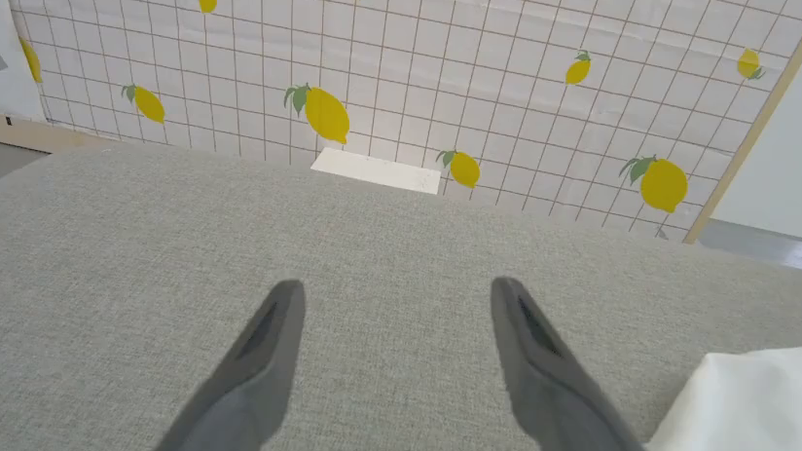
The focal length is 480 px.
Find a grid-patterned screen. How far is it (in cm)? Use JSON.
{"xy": [440, 25], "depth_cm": 73.6}
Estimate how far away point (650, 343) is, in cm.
24.4
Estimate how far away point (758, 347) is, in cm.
25.1
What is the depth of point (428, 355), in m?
0.219
